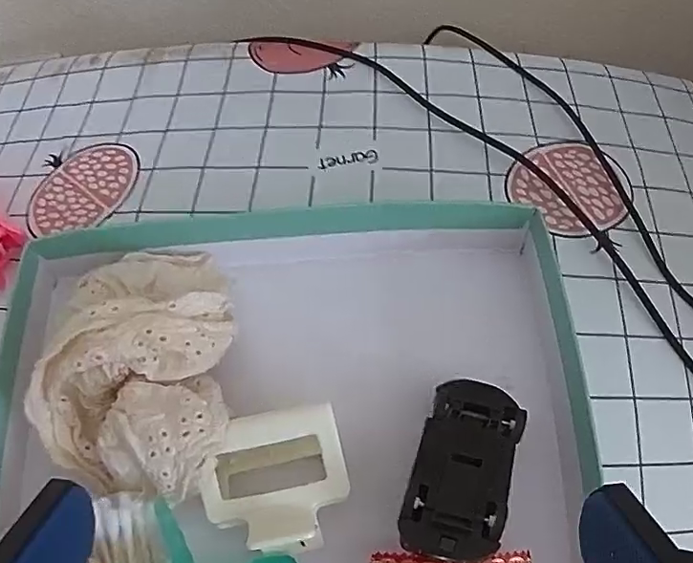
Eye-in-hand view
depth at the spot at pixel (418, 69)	33.0 centimetres
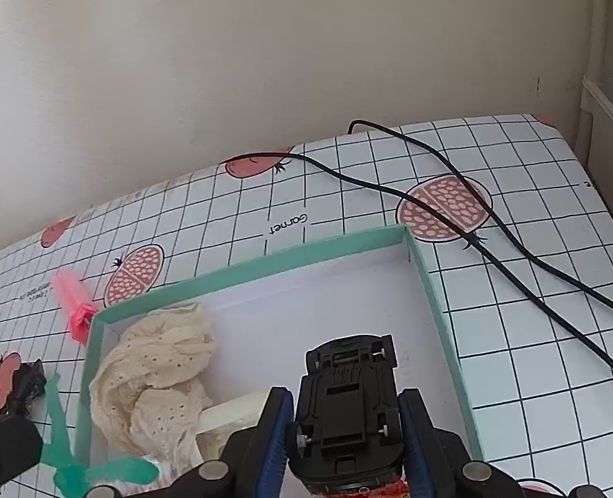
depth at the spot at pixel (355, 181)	28.7 centimetres
